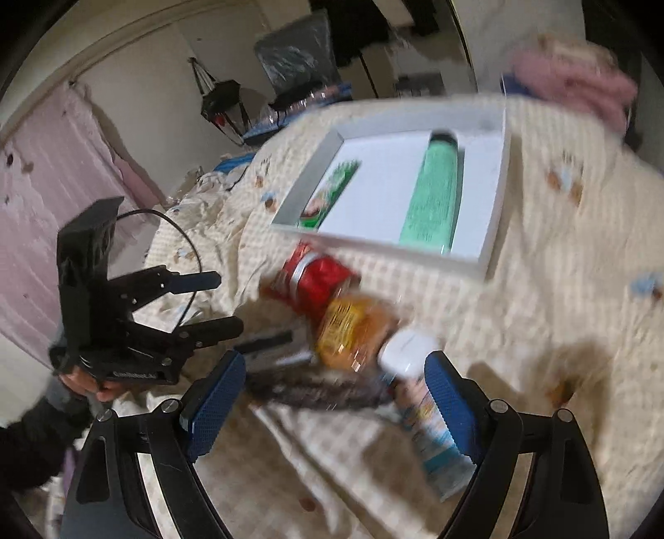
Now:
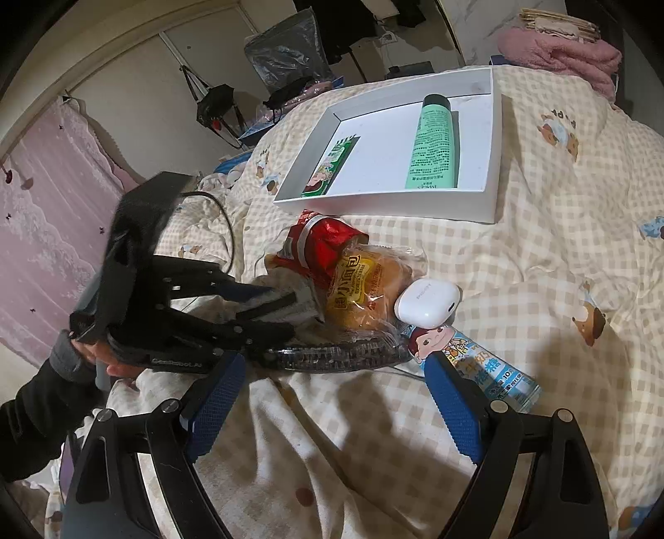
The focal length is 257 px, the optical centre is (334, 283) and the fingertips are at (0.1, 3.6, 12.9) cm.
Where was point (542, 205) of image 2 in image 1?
[536, 259]
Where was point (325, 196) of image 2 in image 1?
[320, 231]
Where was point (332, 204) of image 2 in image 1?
[327, 239]
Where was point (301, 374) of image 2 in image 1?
[290, 409]
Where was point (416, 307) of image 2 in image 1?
[399, 357]
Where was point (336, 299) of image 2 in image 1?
[325, 342]
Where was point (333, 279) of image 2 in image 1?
[323, 322]
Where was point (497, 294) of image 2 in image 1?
[475, 356]
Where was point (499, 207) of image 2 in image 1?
[491, 266]
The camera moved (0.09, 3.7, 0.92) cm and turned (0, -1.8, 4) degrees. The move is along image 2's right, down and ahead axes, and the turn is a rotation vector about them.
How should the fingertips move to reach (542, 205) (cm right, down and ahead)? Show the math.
In image 1: (536, 259)
Lens distortion: too large to triangulate
Depth ≈ 18.1 cm
Right of the camera ≈ 20.4 cm
Down from the camera ≈ -7.7 cm
Offset = (right, down, depth) − fingertips = (20.4, -7.7, 18.1) − (0.1, 3.6, 12.9) = (20.3, -11.3, 5.2) cm
If I closed now, would that point be between the fingertips? no
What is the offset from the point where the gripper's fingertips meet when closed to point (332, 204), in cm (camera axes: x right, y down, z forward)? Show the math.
In image 1: (327, 239)
Lens distortion: too large to triangulate
Depth ≈ 25.7 cm
Right of the camera ≈ -0.2 cm
Down from the camera ≈ -8.3 cm
Offset = (right, down, depth) − fingertips = (-0.2, -8.3, 25.7) − (0.1, 3.6, 12.9) = (-0.3, -11.9, 12.8) cm
If I closed now, would that point be between the fingertips? no
